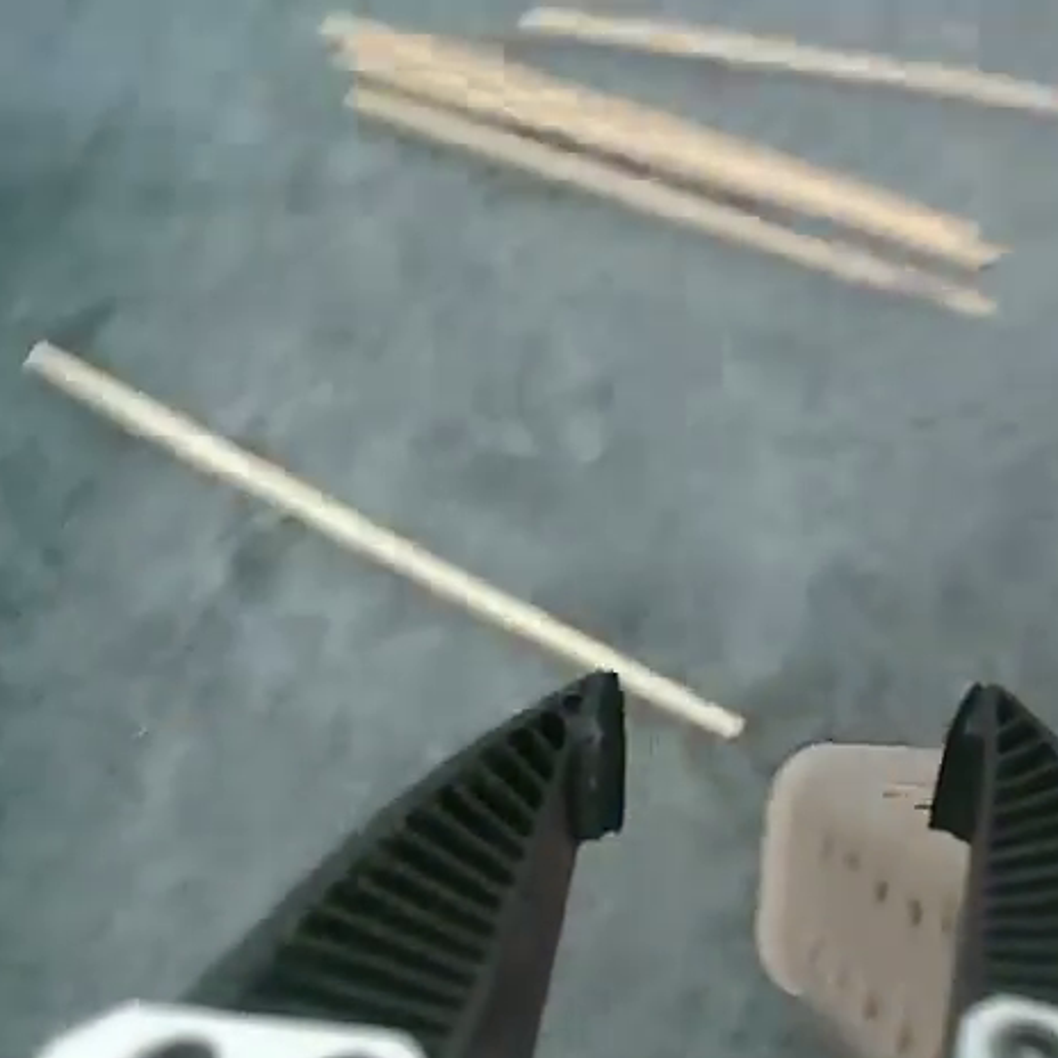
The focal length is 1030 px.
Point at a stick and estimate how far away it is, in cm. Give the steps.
Position in the image: (90, 386)
Edge pixels: (30, 356), (733, 736)
Apparent size = sqrt((733 - 30)**2 + (736 - 356)**2) = 799 px
Actual size ~ 19.9 cm
Depth = focal length * actual size / apparent size = 1030 * 19.9 / 799 = 25.7 cm
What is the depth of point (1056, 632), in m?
0.330
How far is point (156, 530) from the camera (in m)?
0.250
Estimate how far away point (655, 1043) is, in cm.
27.4
